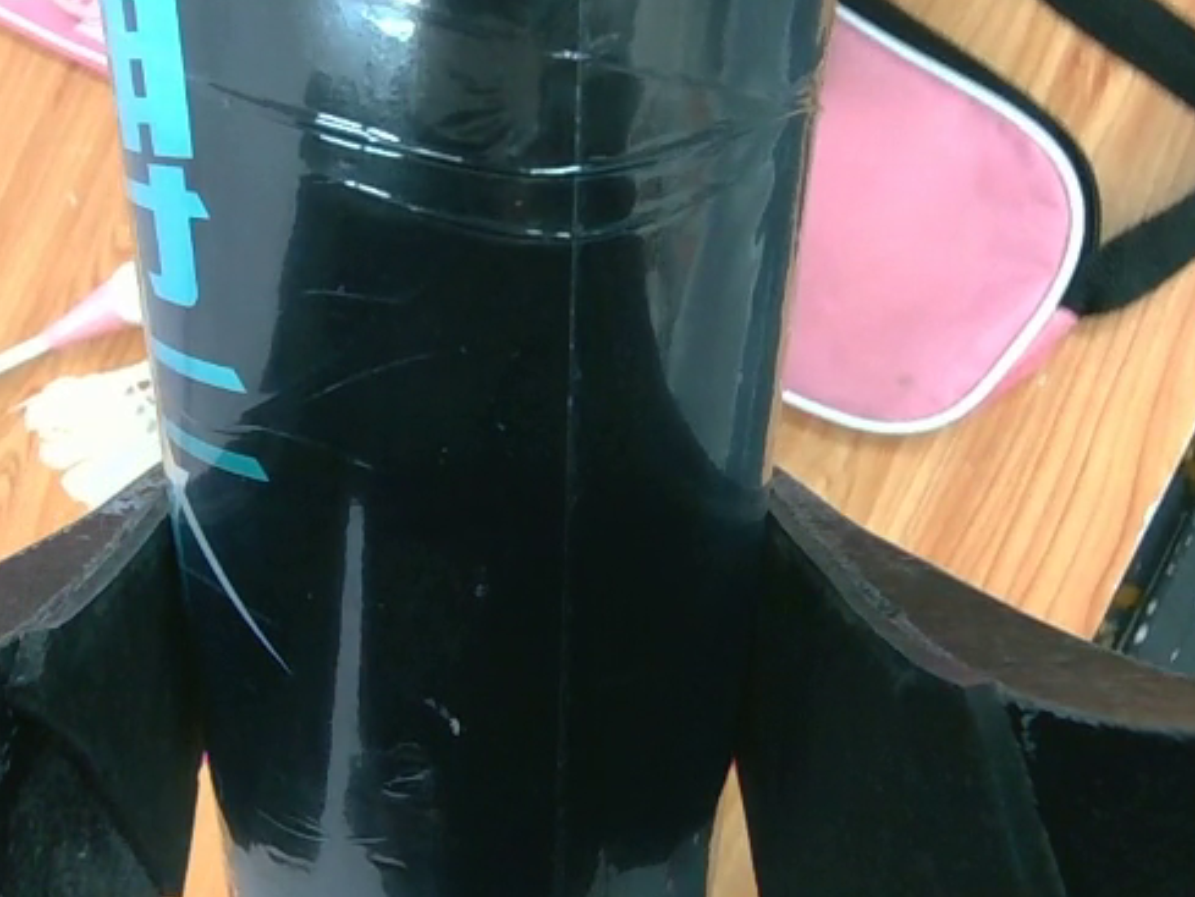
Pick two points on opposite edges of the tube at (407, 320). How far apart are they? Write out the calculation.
True span ≈ 5.6 cm
Edge pixels: (150, 320), (783, 320)
Span in pixels = 783 − 150 = 633 px
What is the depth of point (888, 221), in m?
0.30
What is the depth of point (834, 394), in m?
0.30
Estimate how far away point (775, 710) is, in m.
0.11
